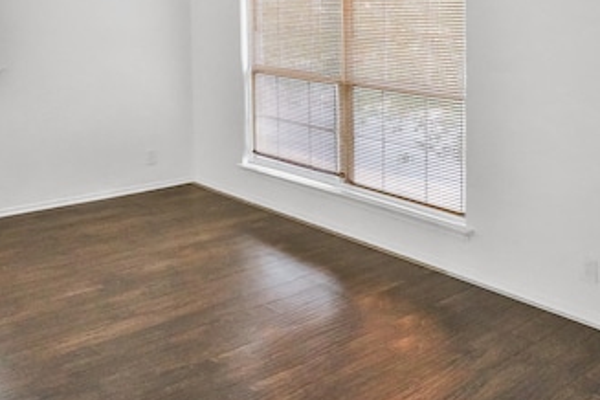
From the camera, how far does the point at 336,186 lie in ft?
17.5

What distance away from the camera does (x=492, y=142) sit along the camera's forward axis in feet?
14.3

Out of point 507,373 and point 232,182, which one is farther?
point 232,182

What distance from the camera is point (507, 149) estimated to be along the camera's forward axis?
430 centimetres

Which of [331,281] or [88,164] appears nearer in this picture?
[331,281]

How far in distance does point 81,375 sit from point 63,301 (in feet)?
2.80

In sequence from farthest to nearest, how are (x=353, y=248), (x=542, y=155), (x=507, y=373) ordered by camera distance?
(x=353, y=248) > (x=542, y=155) > (x=507, y=373)

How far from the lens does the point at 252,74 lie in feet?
19.4

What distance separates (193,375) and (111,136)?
3107mm

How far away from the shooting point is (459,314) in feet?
13.4

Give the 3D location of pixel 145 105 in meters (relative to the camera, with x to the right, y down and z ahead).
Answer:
(-1.19, -0.73, 6.19)

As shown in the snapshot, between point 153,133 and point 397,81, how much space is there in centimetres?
227

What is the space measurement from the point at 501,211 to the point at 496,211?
1.3 inches

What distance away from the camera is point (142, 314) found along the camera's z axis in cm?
396

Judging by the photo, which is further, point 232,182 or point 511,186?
point 232,182

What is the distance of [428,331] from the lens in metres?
3.88

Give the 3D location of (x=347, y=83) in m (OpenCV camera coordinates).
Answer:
(0.29, -0.73, 5.13)

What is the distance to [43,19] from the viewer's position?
5502 mm

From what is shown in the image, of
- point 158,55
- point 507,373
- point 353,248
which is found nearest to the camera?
point 507,373

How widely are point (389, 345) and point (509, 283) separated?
0.99m

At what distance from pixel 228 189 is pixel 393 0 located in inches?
85.7

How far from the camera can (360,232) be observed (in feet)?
17.1

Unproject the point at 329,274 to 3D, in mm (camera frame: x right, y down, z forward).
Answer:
(157, 413, 4617)
